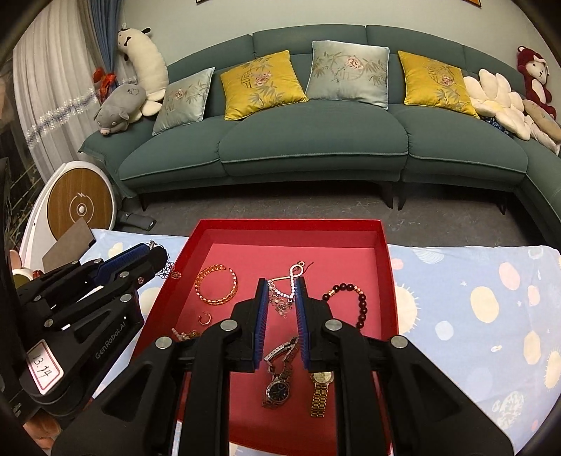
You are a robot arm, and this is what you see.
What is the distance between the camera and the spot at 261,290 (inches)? Estimated at 4.2 inches.
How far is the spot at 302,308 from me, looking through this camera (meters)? Roughly 0.093 meters.
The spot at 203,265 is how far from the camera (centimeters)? I'd say 28.7 centimeters.
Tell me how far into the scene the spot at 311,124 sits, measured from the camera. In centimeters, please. That's 71.6 centimeters.
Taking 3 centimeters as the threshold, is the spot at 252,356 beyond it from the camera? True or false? True
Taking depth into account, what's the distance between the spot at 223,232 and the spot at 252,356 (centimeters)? The distance is about 24.5 centimeters.
